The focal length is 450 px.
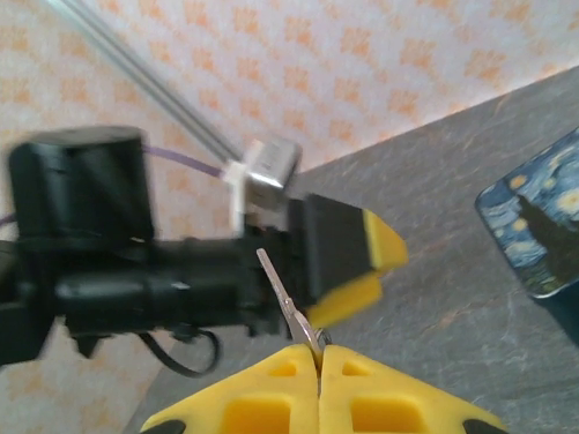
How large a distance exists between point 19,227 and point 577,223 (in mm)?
341

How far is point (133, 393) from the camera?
815mm

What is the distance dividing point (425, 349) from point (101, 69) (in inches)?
31.02

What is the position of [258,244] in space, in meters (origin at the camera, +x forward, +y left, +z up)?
(0.253, 0.017, -0.015)

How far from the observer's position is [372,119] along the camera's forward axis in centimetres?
76.1

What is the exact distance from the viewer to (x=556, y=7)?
1.646ft

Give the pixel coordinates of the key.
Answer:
(288, 298)

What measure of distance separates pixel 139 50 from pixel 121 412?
2.187 ft

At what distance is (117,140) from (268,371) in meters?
0.198

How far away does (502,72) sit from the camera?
59.2cm

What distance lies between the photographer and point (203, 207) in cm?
96.6

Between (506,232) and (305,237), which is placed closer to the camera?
(305,237)

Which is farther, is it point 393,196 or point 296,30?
point 296,30

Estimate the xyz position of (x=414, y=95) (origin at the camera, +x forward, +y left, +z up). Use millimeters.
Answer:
(686, -195, 190)

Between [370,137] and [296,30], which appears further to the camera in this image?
[370,137]

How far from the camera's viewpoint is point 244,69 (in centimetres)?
80.8

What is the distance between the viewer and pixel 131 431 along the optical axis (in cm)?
72.7

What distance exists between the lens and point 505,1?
52.3cm
